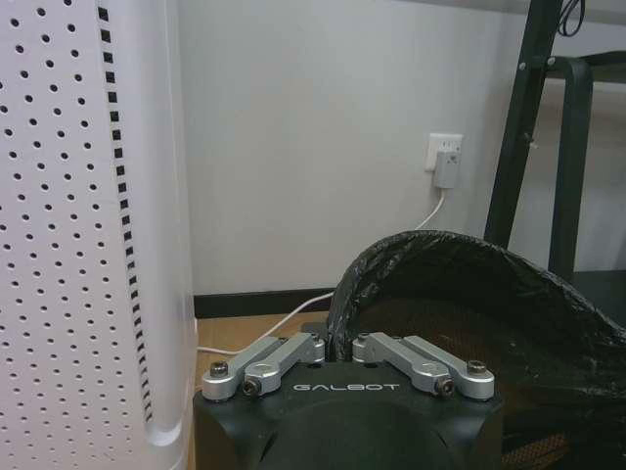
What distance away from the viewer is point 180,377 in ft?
1.40

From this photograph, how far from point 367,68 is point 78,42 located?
627 mm

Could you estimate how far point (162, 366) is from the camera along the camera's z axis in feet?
1.27

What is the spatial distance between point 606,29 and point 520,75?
0.33 m

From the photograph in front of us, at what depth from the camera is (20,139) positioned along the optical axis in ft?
0.93

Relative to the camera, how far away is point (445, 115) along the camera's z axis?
0.86m

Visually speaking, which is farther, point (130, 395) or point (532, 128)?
point (532, 128)

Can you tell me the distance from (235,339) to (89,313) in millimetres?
503

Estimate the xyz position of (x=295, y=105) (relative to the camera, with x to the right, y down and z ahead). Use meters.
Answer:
(-0.035, -0.276, 0.785)

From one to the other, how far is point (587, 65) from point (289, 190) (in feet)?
1.91

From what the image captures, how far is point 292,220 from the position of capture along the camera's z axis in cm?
86.5

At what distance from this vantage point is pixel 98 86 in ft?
0.93

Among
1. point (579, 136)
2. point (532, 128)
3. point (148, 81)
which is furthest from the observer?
point (532, 128)

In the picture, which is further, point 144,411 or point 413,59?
point 413,59

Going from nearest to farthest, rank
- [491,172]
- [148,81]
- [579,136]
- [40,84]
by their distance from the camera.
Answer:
1. [40,84]
2. [148,81]
3. [579,136]
4. [491,172]

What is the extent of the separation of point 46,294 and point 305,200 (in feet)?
1.93

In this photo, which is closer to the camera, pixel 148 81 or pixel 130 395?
pixel 148 81

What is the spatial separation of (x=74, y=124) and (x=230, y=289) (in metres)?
0.63

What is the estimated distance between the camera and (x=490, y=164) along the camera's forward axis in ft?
3.05

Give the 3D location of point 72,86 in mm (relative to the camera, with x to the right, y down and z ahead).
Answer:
(-175, -112, 279)

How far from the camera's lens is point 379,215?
90.6 centimetres

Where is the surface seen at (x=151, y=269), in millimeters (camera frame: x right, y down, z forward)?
(-148, 26, 351)

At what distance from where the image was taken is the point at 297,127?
0.80 metres
